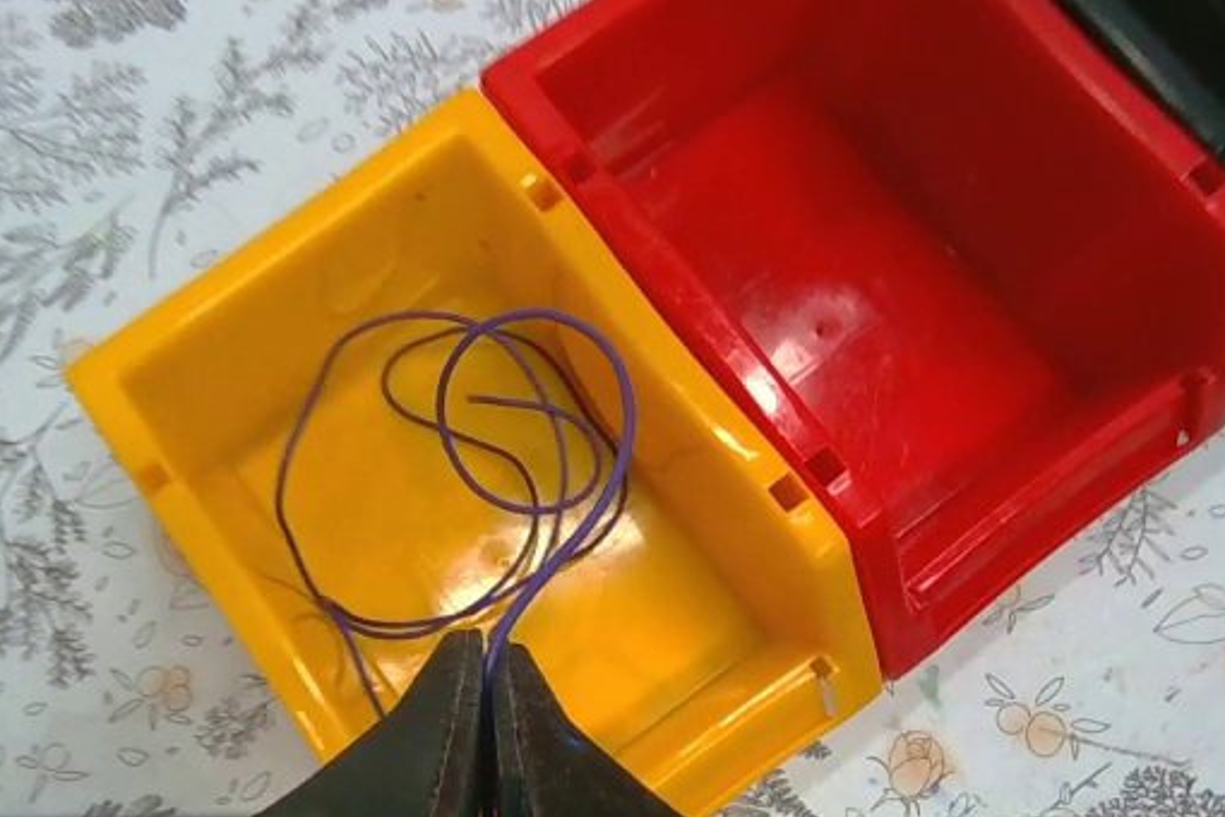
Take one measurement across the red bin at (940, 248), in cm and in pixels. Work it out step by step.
Actual size ≈ 12.0 cm
Edge pixels: (704, 365), (1123, 75)
Apparent size = √((1123 - 704)² + (365 - 75)²) = 510 px
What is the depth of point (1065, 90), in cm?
22.0
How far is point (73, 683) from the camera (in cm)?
28.6
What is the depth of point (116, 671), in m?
0.29
